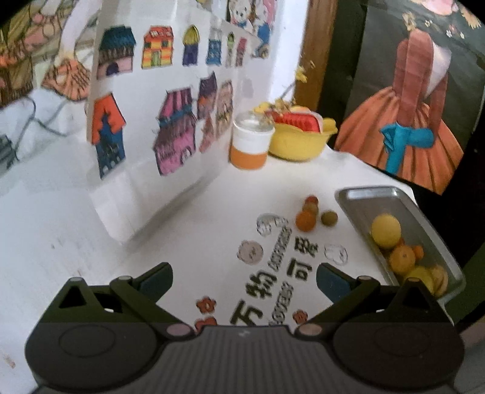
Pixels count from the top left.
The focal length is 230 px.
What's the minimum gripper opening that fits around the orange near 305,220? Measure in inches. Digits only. 1.3
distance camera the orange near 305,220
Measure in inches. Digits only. 13.2
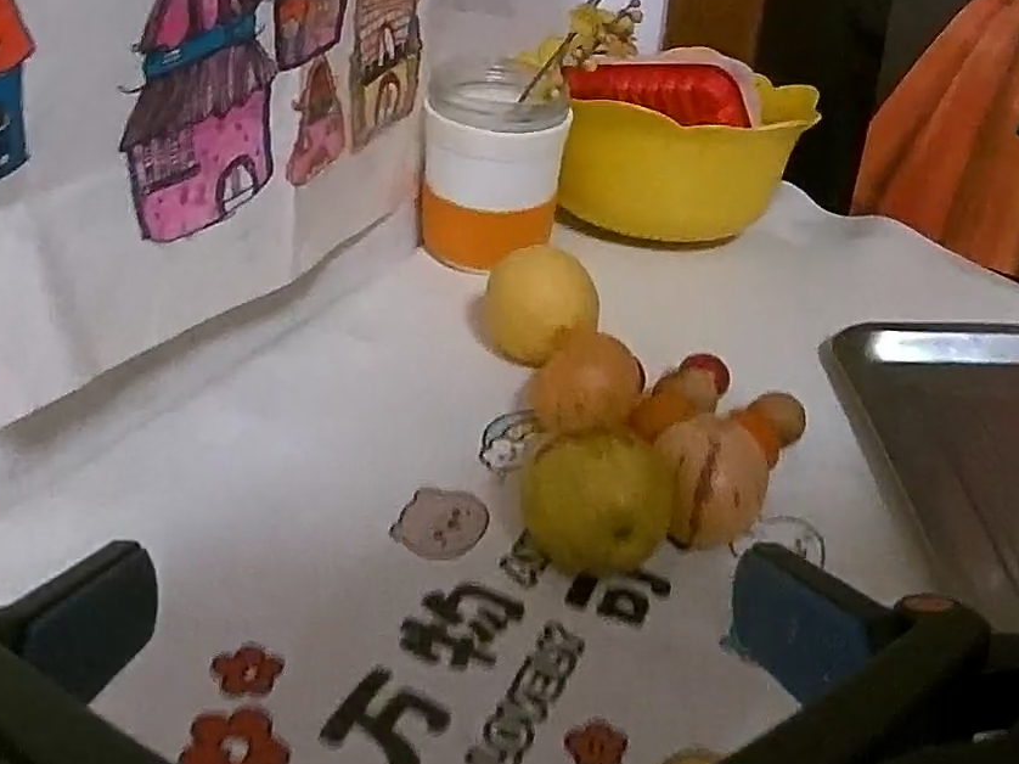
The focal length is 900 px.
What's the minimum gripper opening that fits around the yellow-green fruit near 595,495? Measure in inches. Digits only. 2.0
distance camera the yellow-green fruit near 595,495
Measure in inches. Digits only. 11.2
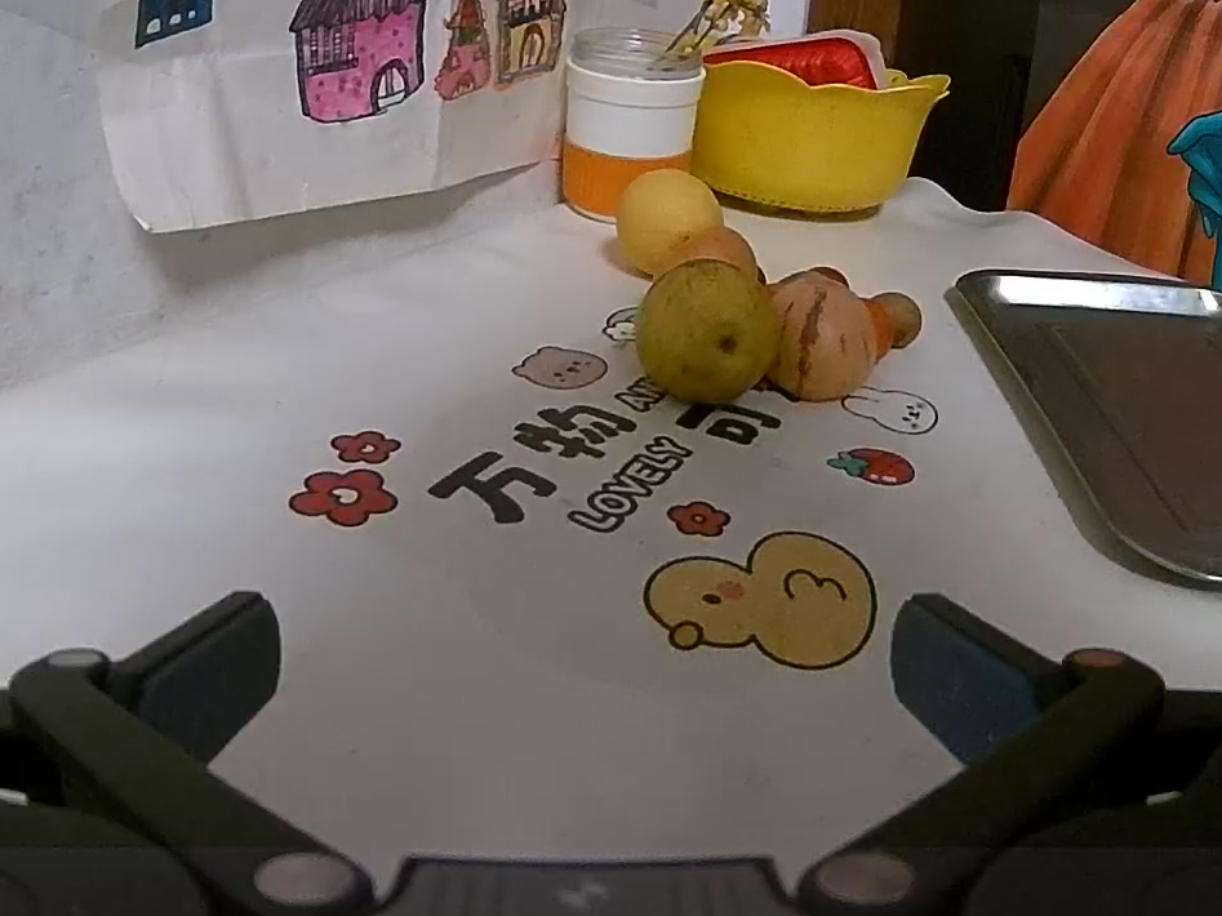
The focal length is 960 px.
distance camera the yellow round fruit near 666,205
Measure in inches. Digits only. 18.1
